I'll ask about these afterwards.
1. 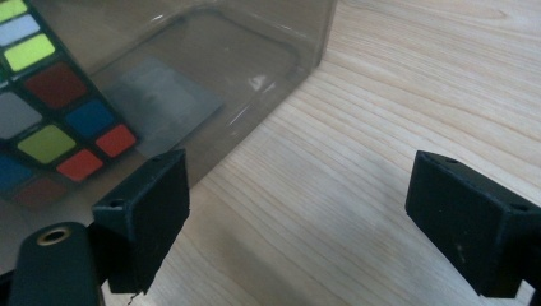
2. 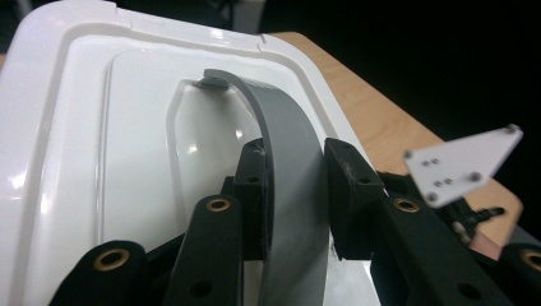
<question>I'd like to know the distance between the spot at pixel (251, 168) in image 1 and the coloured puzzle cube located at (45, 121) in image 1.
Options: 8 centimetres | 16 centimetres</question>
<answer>8 centimetres</answer>
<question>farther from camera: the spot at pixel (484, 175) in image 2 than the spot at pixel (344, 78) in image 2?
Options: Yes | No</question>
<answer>No</answer>
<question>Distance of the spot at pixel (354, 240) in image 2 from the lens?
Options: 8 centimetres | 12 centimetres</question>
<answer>8 centimetres</answer>
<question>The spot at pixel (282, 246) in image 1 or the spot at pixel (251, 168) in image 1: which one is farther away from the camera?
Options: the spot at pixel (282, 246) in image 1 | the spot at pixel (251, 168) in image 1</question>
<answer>the spot at pixel (251, 168) in image 1</answer>
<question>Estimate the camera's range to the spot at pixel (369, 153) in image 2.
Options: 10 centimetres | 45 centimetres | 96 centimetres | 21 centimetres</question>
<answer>45 centimetres</answer>
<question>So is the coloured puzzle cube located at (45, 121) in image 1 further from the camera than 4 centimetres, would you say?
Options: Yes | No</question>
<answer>Yes</answer>
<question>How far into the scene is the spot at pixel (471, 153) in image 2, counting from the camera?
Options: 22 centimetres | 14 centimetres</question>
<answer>22 centimetres</answer>
